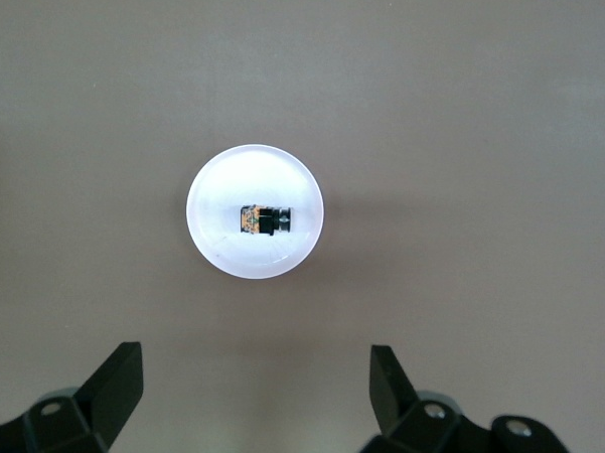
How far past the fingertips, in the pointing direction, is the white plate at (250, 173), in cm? 37.9 cm.
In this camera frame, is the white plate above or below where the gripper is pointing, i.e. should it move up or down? Up.
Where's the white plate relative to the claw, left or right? Left.
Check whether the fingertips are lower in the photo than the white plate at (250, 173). Yes.
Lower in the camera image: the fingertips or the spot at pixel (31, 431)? The spot at pixel (31, 431).
